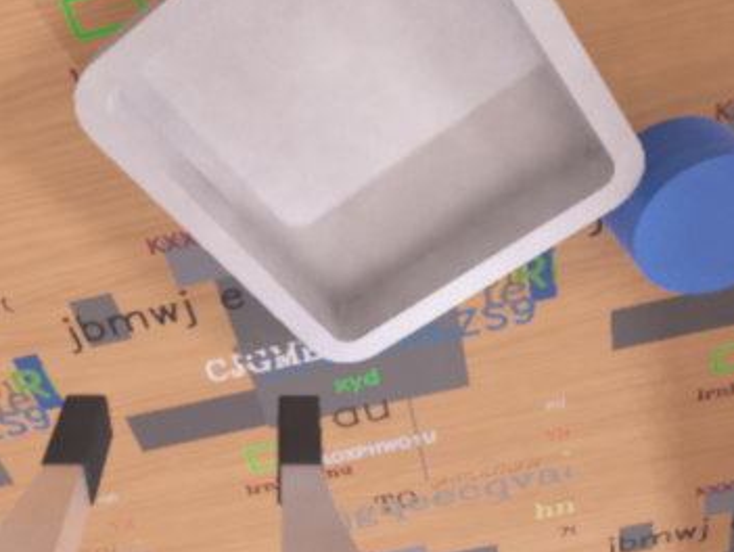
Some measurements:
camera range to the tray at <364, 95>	19.6 cm
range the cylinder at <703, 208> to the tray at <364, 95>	9.9 cm
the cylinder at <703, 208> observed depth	20.7 cm
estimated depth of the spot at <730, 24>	20.3 cm
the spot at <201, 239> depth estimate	19.6 cm
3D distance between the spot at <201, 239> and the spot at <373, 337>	6.3 cm
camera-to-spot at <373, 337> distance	22.5 cm
